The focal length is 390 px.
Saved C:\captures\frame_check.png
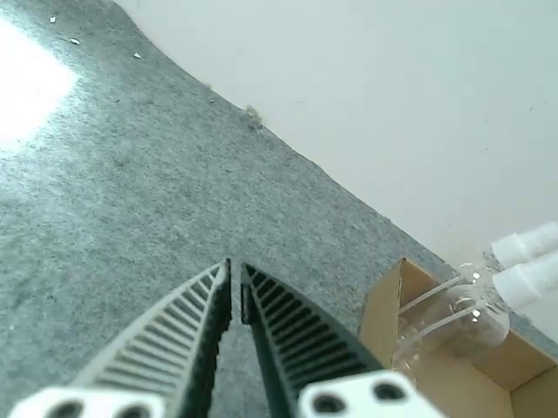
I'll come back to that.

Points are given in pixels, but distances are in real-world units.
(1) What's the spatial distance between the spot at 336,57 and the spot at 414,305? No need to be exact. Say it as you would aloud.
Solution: Two hundred eighty-seven millimetres.
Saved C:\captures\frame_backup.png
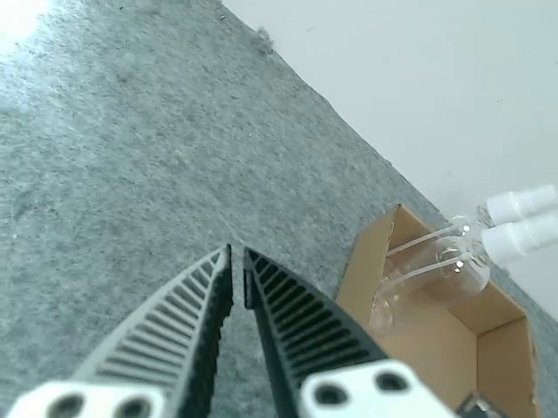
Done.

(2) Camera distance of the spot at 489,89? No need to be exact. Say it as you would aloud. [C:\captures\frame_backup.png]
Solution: Four hundred two millimetres.
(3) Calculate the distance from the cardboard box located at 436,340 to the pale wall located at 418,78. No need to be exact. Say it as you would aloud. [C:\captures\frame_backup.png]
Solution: Two hundred seventy-eight millimetres.
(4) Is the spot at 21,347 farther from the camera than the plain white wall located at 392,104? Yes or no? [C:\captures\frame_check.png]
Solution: No.
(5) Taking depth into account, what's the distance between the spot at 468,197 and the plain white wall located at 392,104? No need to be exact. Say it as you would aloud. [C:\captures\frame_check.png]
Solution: One hundred thirty-five millimetres.
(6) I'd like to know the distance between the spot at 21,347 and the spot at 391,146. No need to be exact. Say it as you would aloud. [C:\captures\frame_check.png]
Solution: Four hundred two millimetres.
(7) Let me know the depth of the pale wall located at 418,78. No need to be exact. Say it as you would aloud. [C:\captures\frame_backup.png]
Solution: Four hundred thirty-two millimetres.
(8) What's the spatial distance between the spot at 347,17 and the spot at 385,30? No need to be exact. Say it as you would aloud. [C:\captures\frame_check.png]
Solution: Forty-four millimetres.
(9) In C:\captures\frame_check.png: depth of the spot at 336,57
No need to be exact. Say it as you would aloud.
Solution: Four hundred forty-eight millimetres.
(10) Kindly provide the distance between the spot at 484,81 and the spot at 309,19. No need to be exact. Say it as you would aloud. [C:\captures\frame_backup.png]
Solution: Two hundred two millimetres.
